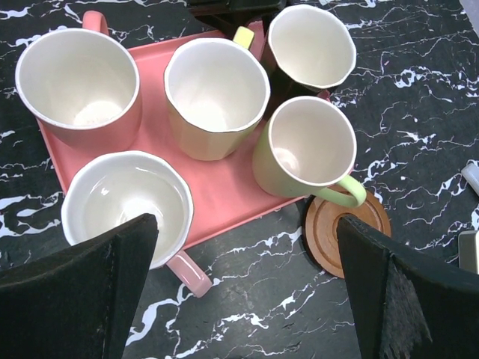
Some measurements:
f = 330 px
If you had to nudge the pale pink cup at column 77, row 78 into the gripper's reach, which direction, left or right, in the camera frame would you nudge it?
right

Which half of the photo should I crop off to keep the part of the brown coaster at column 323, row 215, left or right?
left

